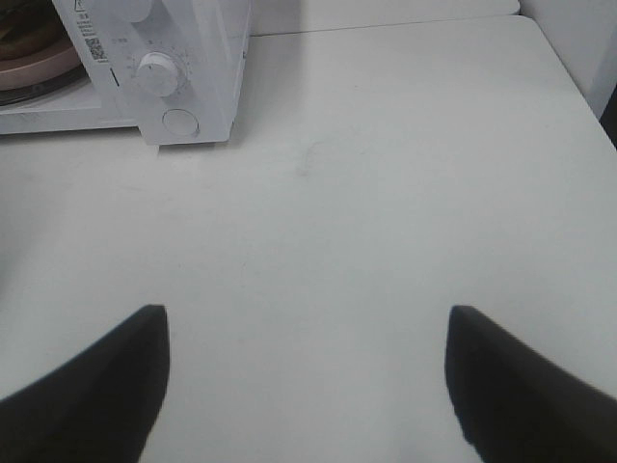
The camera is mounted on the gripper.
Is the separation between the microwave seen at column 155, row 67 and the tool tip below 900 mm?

yes

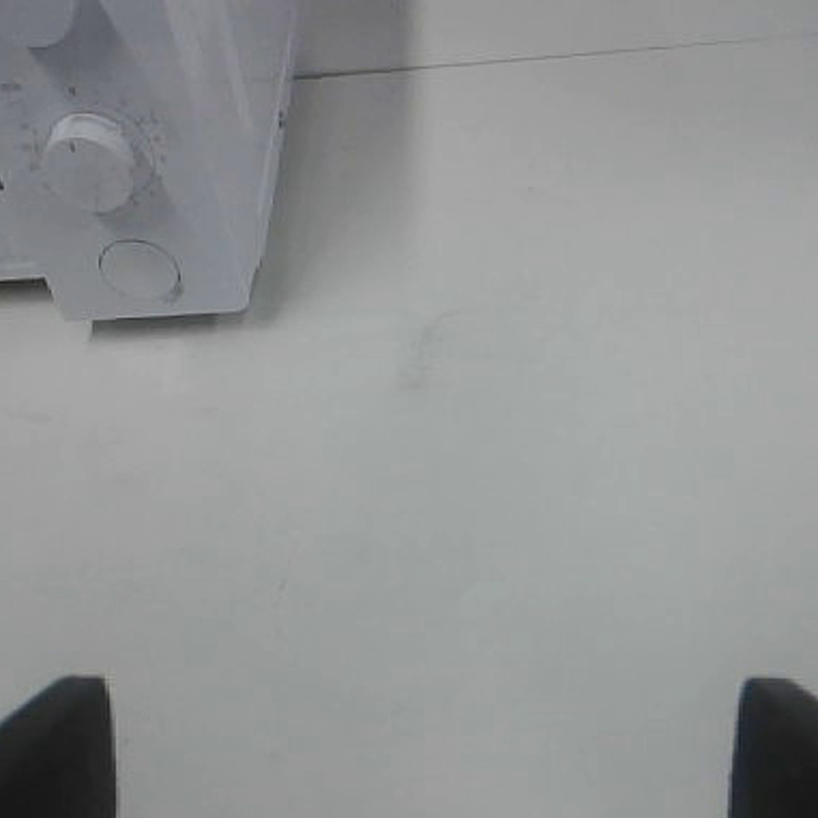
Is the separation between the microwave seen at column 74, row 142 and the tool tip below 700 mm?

yes

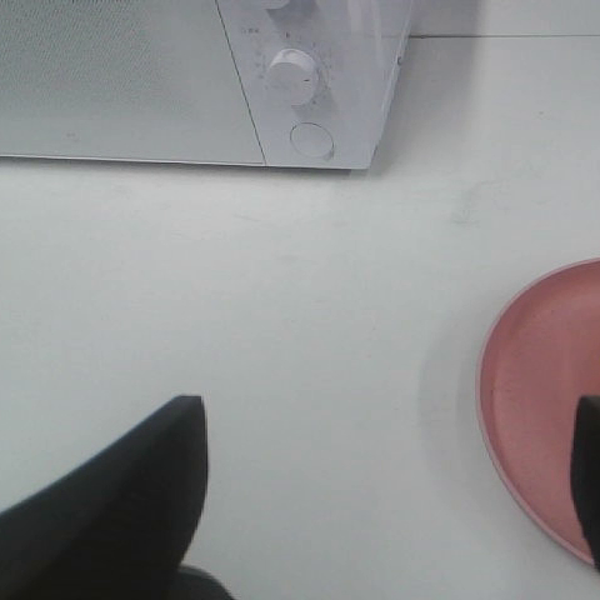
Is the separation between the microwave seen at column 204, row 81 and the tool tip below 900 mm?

yes

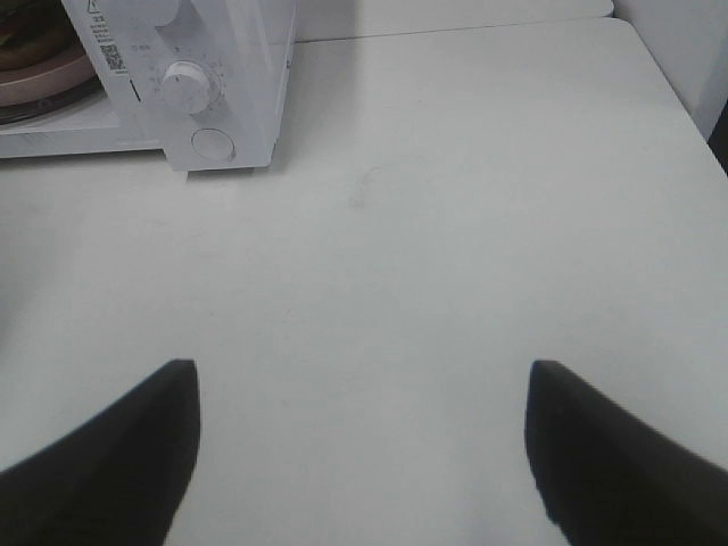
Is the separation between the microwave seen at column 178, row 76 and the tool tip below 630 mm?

yes

